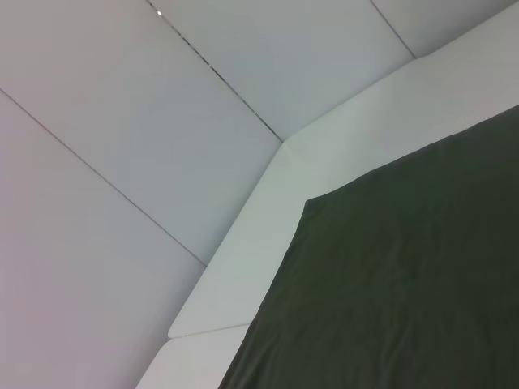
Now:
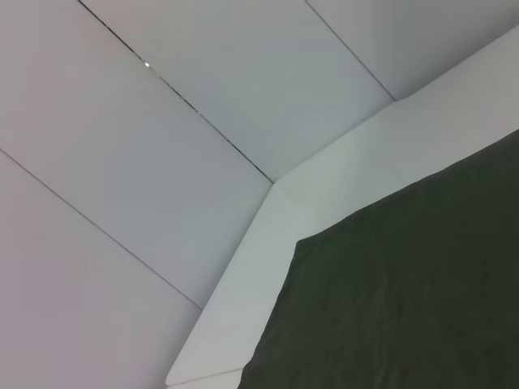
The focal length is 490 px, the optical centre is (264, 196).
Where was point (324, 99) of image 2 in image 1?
[341, 54]
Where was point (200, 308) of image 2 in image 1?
[205, 264]
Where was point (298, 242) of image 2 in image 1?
[307, 201]
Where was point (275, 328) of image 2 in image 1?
[281, 286]
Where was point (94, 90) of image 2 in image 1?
[101, 35]
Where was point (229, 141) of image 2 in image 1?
[239, 96]
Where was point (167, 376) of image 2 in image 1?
[169, 329]
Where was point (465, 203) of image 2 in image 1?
[488, 164]
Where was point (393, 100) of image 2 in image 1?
[413, 57]
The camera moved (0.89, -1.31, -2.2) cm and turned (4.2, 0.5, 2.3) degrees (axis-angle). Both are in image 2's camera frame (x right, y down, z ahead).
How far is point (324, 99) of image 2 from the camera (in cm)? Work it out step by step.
In image 1: (341, 54)
Lens distortion: small
With the camera's turn undone = (341, 54) rotated by (-4.2, -0.5, -2.3) degrees = (330, 90)
Disparity in y = 90 - 99 = -9 px, too small to triangulate
Estimated depth ≈ 103.7 cm
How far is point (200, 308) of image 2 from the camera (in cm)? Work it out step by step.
In image 1: (205, 264)
Lens distortion: small
With the camera's turn undone = (205, 264) rotated by (-4.2, -0.5, -2.3) degrees = (203, 304)
Disparity in y = 304 - 308 = -4 px, too small to triangulate
Estimated depth ≈ 103.0 cm
